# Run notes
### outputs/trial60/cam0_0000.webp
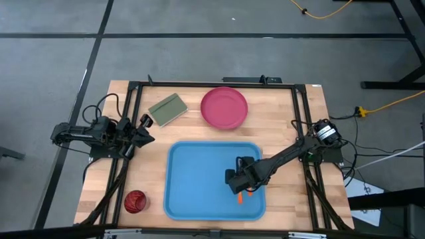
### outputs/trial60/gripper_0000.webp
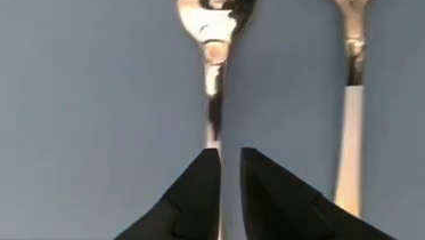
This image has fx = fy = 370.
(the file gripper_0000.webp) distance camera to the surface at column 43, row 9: 11.8 cm
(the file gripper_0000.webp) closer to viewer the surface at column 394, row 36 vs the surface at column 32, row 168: the surface at column 394, row 36
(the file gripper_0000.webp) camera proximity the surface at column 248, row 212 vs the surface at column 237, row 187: the surface at column 248, row 212
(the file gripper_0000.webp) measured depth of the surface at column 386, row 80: 11.1 cm
